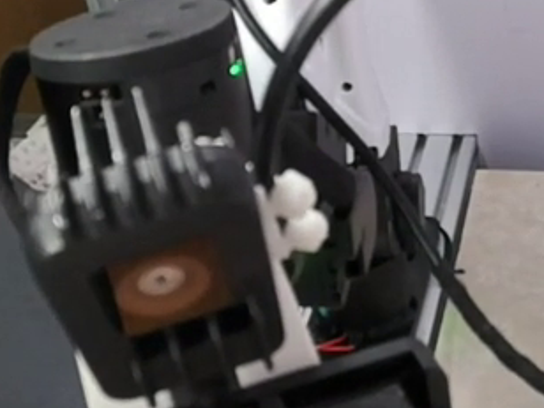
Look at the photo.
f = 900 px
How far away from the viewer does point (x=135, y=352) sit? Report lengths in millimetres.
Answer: 146
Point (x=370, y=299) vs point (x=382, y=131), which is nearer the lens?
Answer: point (x=382, y=131)
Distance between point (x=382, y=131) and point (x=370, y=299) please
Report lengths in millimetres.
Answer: 125
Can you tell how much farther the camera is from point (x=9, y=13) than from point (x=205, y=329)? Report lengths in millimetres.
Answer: 1338
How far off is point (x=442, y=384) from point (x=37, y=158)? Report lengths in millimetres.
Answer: 653
